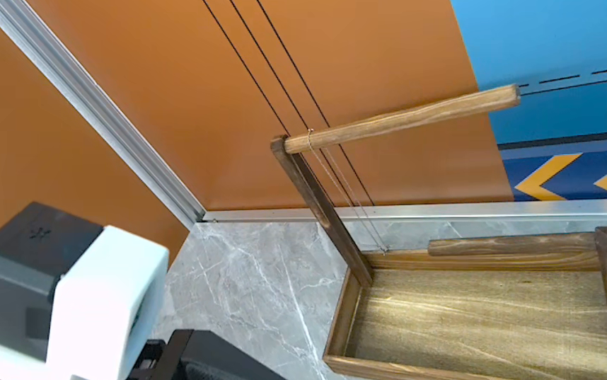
Does the surface at 587,345 or the surface at 165,107 sit farther from the camera?
Answer:
the surface at 165,107
How far is it from the surface at 587,345 over to the surface at 251,71?
Answer:
about 486 millimeters
Camera-to-surface at 331,285 range?
Answer:
about 693 millimeters
depth from camera for the surface at 312,374
Answer:
about 612 millimeters
